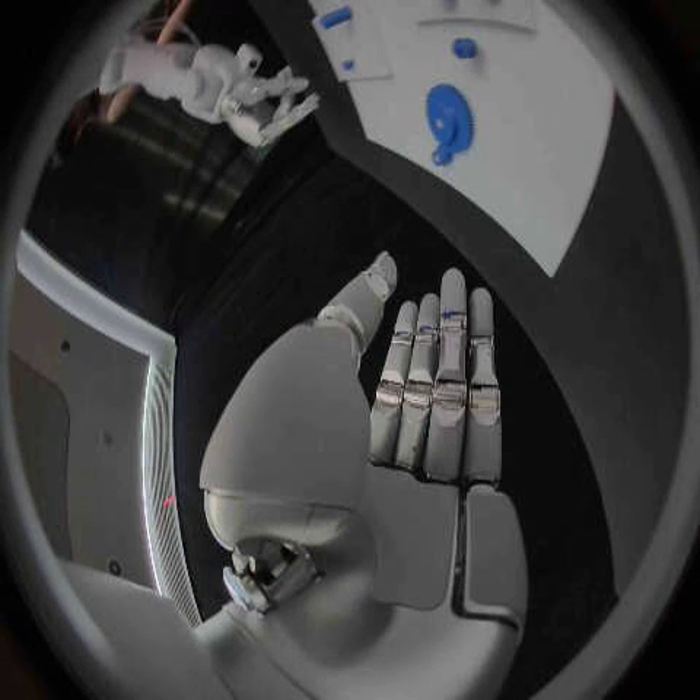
If you measured straight from the surface at <312, 223> to the surface at <269, 207> with a ruler, what would you get (inches)?
Answer: Around 18.3 in.
If I'm looking through this camera, how far away is the surface at <312, 223> (inches)?
Answer: Around 37.5 in.
Camera-to-surface at <247, 209> range (inches)?
Answer: Around 42.7 in.
Judge whether the surface at <174, 334> lies more than 100 in away from the camera. True or false?
Answer: False.
What's the difference between how far the surface at <285, 269> is and how far the surface at <483, 225> is from the camera (inches)?
Answer: Around 28.8 in.
For the log: distance between the surface at <174, 334> and the surface at <247, 209> (inches)?
Answer: Around 45.4 in.
Guess how far the surface at <269, 207> is from the lens. (in inches)
Answer: Around 44.9 in.
